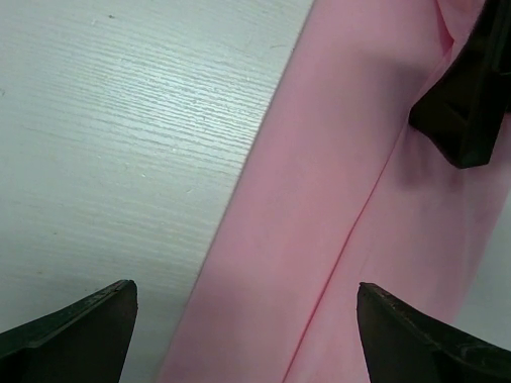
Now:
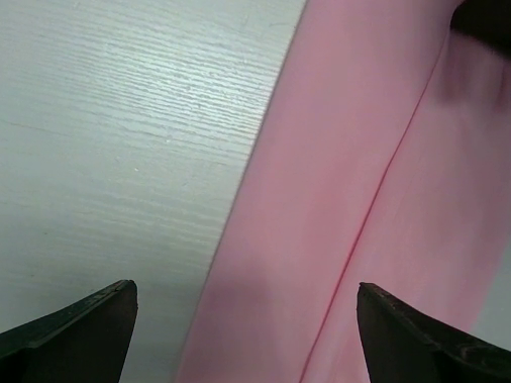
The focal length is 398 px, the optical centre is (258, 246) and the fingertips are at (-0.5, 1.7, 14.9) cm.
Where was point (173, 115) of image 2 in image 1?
[179, 126]
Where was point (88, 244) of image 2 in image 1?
[93, 244]
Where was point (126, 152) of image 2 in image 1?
[134, 158]
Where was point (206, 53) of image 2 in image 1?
[212, 70]
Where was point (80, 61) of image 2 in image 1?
[94, 73]
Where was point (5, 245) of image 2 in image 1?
[16, 243]
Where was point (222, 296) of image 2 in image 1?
[209, 301]
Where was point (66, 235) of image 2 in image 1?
[73, 236]
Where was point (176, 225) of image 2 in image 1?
[177, 229]
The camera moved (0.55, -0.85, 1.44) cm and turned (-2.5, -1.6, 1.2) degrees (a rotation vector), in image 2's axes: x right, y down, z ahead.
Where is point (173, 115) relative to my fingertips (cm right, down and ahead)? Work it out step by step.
In image 1: (179, 126)
Lens distortion: small
With the camera's turn undone = (179, 126) rotated by (2.5, 1.6, -1.2) degrees = (187, 109)
Shift in x = 187 - 173 = 14 px
Pixels from centre = 187 - 258 = -71 px
Depth = (focal length × move right - pixels from centre × move ahead) / shift = (398 × 0.55 - (-71) × 1.44) / 14 = (218.9 - (-102.24)) / 14 = 321.14 / 14 = 22.9 cm
Right of the camera = (x - centre x) × depth / focal length = (173 - 258) × 22.9 / 398 = -4.9 cm
Down from the camera = (y - centre y) × depth / focal length = (115 - 246) × 22.9 / 398 = -7.5 cm
Offset = (right, down, depth) - fingertips = (-4.9, -7.5, 22.9) - (-0.5, 1.7, 14.9) = (-4.4, -9.2, 8.0) cm
Between the fingers? no
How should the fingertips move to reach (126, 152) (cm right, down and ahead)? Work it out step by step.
In image 1: (134, 158)
Lens distortion: small
With the camera's turn undone = (134, 158) rotated by (2.5, 1.6, -1.2) degrees = (143, 143)
Shift in x = 143 - 126 = 17 px
Pixels from centre = 143 - 258 = -115 px
Depth = (focal length × move right - pixels from centre × move ahead) / shift = (398 × 0.55 - (-115) × 1.44) / 17 = (218.9 - (-165.6)) / 17 = 384.5 / 17 = 22.6 cm
Right of the camera = (x - centre x) × depth / focal length = (126 - 258) × 22.6 / 398 = -7.5 cm
Down from the camera = (y - centre y) × depth / focal length = (152 - 246) × 22.6 / 398 = -5.3 cm
Offset = (right, down, depth) - fingertips = (-7.5, -5.3, 22.6) - (-0.5, 1.7, 14.9) = (-7.0, -7.0, 7.7) cm
Between the fingers? no
